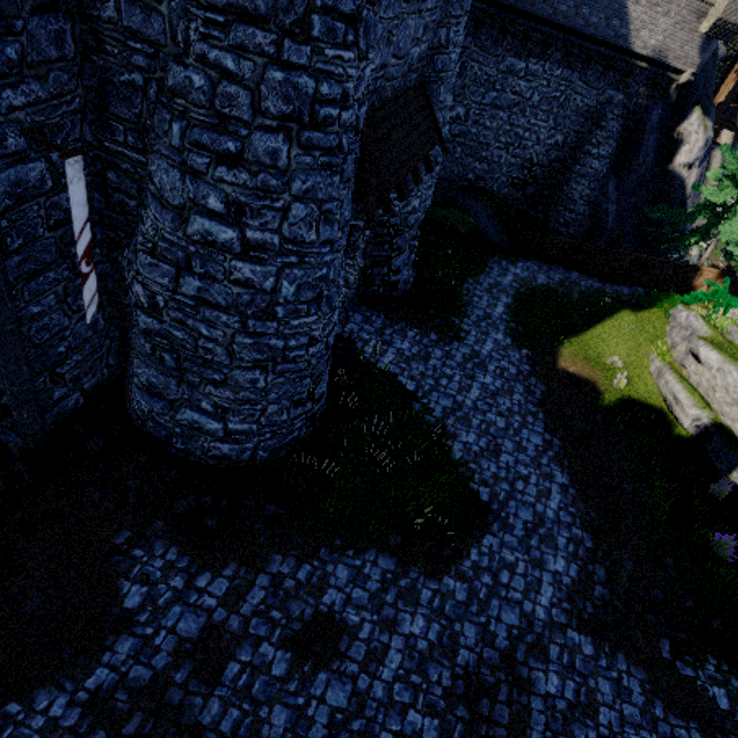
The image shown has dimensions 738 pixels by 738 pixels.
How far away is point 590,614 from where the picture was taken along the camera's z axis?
1072cm

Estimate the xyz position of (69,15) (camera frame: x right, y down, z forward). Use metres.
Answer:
(-4.13, -4.85, 7.92)

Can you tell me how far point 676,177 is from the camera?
81.3 ft

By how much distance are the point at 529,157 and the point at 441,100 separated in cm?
1083

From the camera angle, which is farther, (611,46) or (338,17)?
(611,46)

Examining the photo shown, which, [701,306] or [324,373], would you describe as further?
[701,306]

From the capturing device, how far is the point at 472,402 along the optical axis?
49.4ft

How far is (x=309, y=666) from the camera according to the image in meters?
8.66

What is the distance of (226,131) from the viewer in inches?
315

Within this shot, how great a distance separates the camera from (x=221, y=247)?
8702 mm

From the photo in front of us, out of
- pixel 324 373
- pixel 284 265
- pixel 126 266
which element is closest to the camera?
pixel 284 265

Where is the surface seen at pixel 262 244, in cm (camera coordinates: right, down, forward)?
(-170, -197, 874)

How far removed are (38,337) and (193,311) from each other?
281 centimetres

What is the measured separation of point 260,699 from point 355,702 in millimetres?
1576

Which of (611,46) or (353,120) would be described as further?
(611,46)

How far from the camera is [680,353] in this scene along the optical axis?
17.9 m

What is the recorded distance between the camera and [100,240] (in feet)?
33.6

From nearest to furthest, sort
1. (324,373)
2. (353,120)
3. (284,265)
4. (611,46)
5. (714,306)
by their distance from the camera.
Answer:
(353,120), (284,265), (324,373), (714,306), (611,46)

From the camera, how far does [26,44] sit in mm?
7486

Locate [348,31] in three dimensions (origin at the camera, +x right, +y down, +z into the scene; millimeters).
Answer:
(-245, -4479, 7459)

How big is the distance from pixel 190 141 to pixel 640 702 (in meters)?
12.6

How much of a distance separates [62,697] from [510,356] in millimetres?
14513

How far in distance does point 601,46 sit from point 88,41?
66.3ft
